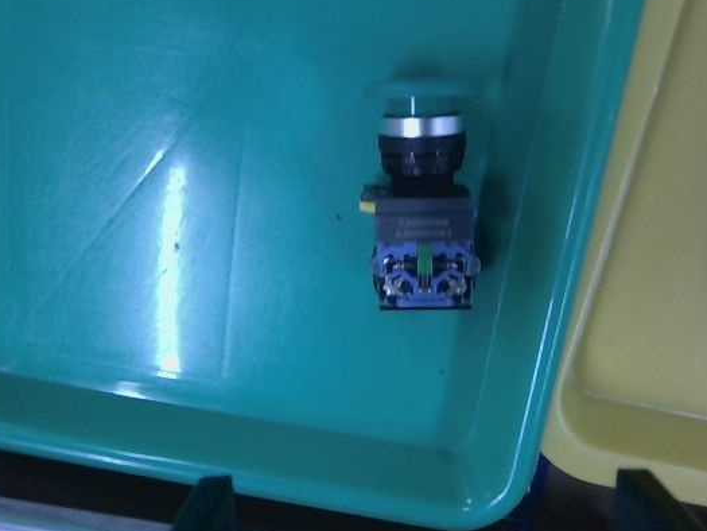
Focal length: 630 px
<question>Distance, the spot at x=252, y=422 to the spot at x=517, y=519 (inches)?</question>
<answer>~4.8 in</answer>
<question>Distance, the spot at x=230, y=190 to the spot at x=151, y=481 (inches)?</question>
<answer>~5.2 in</answer>
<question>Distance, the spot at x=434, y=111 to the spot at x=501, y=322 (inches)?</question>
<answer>~3.4 in</answer>
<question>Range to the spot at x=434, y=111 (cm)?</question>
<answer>~20.2 cm</answer>
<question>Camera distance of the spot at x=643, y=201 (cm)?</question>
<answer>~23.1 cm</answer>
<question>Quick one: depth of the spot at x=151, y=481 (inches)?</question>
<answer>~10.7 in</answer>
